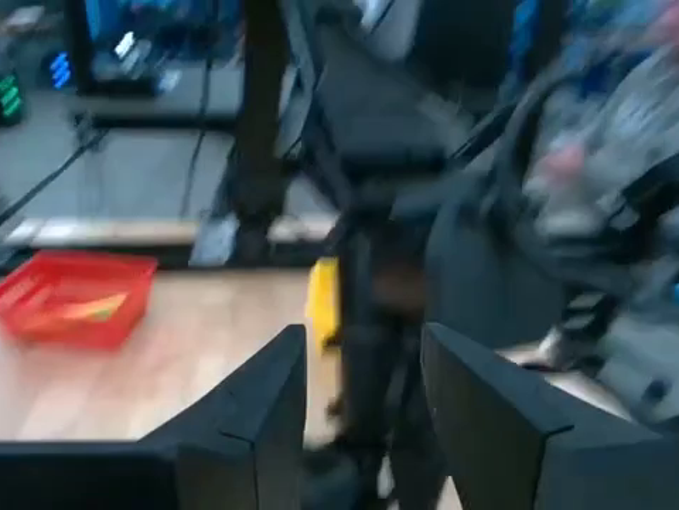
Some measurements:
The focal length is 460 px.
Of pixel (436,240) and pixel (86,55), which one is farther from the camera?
Pixel (86,55).
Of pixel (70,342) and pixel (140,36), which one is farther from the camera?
Pixel (140,36).
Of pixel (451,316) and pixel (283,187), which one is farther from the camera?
Pixel (283,187).
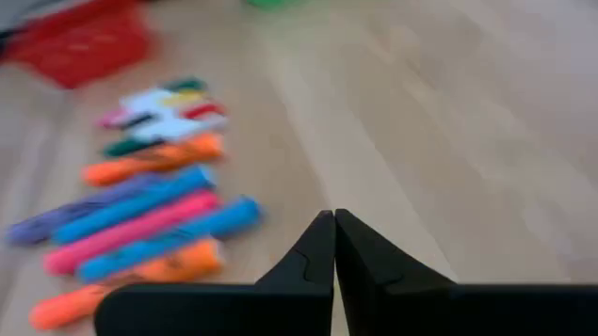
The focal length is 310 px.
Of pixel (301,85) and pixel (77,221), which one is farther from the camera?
Pixel (301,85).
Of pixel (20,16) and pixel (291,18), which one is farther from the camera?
Pixel (20,16).
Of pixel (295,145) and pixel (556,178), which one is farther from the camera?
Pixel (295,145).
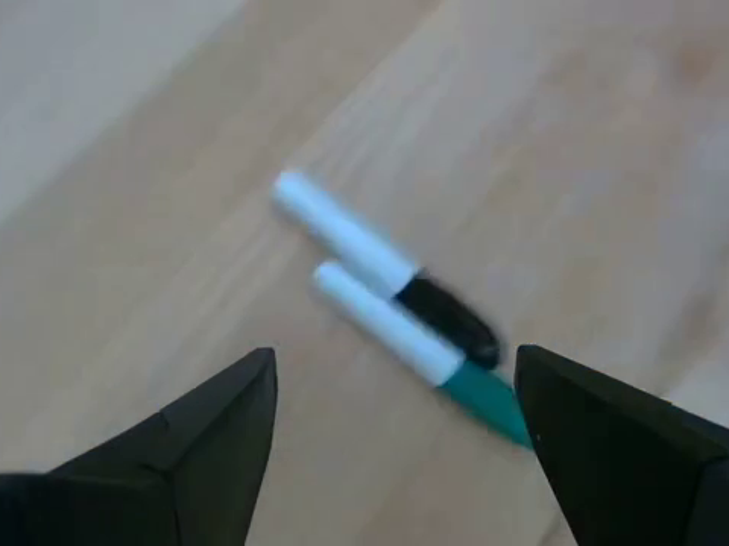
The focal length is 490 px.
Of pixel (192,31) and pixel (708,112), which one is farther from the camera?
Pixel (708,112).
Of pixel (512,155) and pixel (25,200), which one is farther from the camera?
Pixel (512,155).
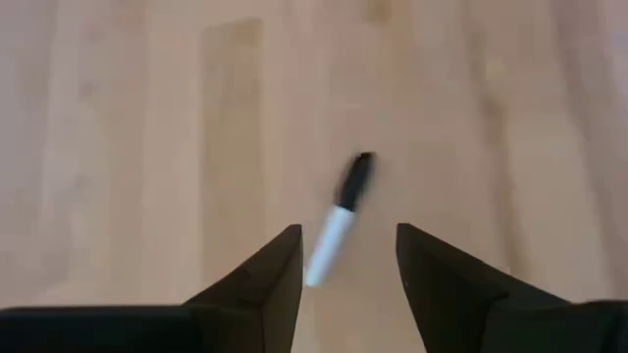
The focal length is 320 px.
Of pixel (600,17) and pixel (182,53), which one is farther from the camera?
Pixel (182,53).
